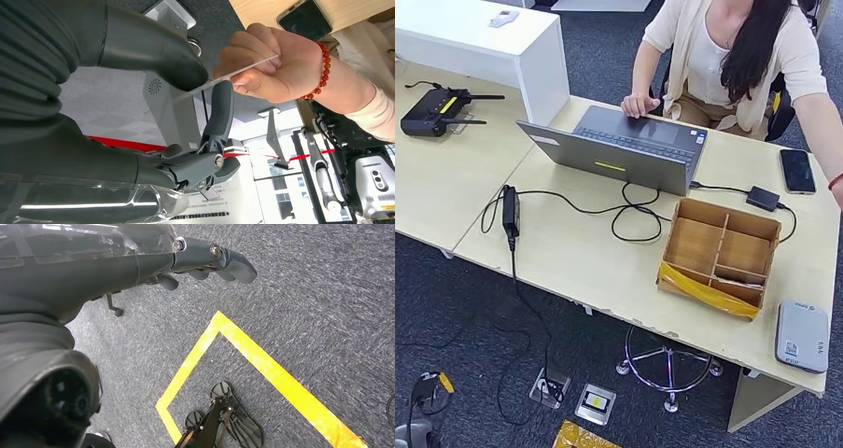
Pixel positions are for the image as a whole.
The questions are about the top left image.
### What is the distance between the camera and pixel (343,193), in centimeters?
155.7

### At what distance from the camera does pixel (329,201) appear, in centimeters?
150.1

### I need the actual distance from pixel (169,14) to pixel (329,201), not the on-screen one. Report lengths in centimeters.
168.2

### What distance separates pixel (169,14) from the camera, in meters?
1.208

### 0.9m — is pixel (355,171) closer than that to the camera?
Nope.

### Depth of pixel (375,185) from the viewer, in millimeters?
1439

